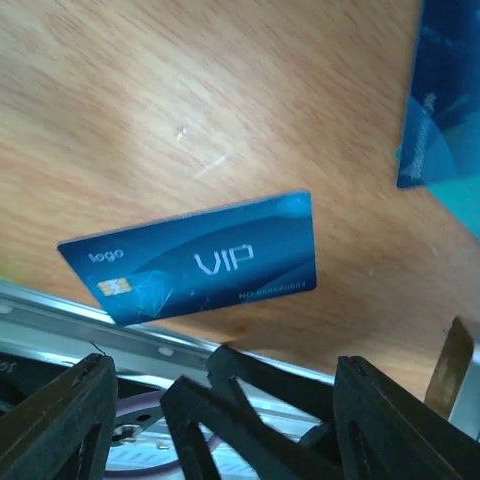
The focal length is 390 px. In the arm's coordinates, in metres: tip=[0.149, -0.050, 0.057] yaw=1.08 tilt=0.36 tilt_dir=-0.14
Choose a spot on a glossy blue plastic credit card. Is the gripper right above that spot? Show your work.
Glossy blue plastic credit card: pixel (247, 252)
Spot straight below the gripper: (207, 230)
Gap right in the image ~ 0.014 m
Gap up in the image ~ -0.012 m
Image right, in the arm's axes = (cos(yaw), sin(yaw)) = (cos(1.08), sin(1.08)) = (0.471, 0.882)
Image up, in the arm's axes = (-sin(yaw), cos(yaw)) = (-0.882, 0.471)
Move = gap right * image right + gap up * image up = 0.014 * (0.471, 0.882) + (-0.012) * (-0.882, 0.471) = (0.017, 0.007) m
New position = tip + move = (0.149, -0.050) + (0.017, 0.007) = (0.166, -0.043) m
Length of the move = sqrt(0.017**2 + 0.007**2) = 0.018 m
Lined up (within 0.02 m)? 0.018 < 0.02, so yes
